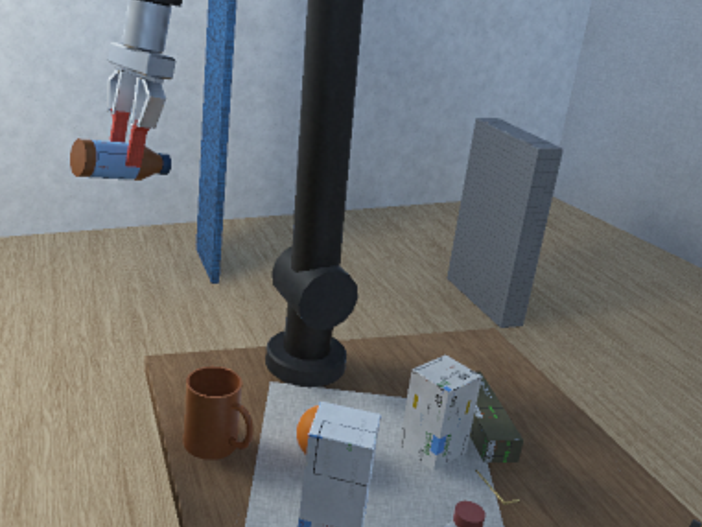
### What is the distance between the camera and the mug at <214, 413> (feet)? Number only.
3.3

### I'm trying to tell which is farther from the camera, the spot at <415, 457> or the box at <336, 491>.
spot at <415, 457>

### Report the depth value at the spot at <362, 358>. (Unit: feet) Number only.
4.4

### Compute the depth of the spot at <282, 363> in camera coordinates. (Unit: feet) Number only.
4.0

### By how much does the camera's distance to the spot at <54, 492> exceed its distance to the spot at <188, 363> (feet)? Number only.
1.9

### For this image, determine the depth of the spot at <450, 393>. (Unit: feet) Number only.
3.4

